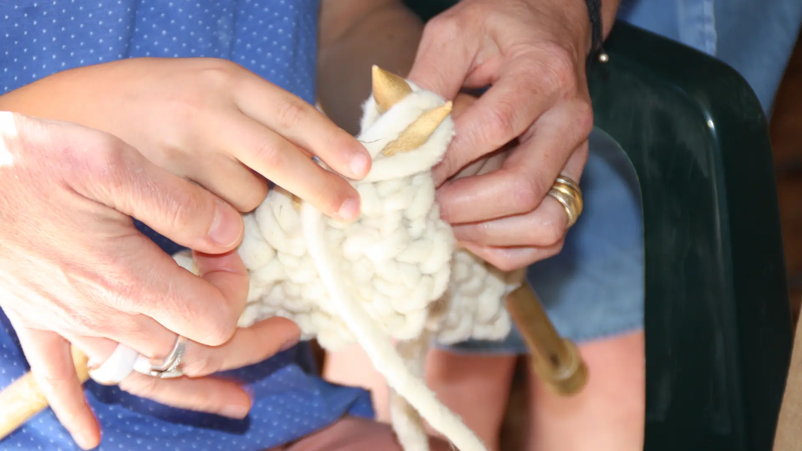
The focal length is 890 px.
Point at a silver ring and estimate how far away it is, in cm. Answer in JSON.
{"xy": [165, 363], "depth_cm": 33.6}
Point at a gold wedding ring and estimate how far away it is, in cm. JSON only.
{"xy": [568, 197], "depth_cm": 36.6}
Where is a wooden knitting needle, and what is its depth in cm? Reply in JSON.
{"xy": [547, 344], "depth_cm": 44.2}
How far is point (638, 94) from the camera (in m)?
0.373
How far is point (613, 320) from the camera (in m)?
0.487
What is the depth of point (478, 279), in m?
0.372
